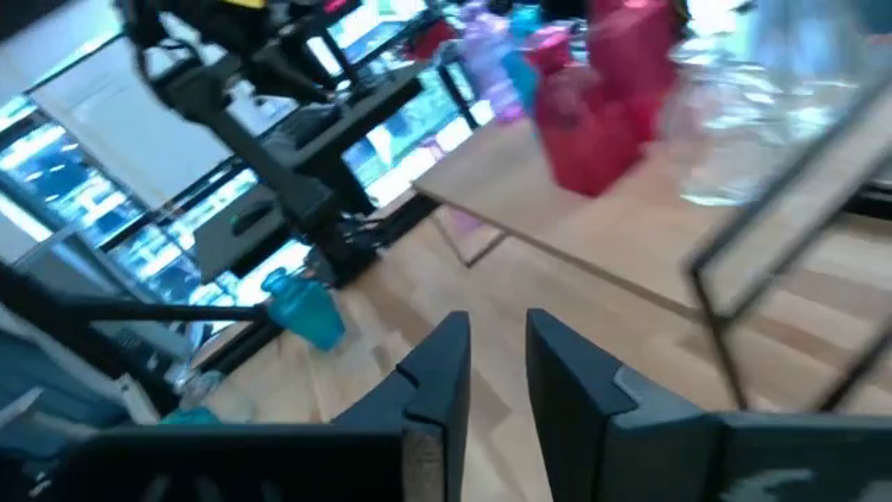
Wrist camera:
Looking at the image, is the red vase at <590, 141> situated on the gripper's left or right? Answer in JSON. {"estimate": "right"}
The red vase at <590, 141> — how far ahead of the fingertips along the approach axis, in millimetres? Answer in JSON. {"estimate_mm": 218}
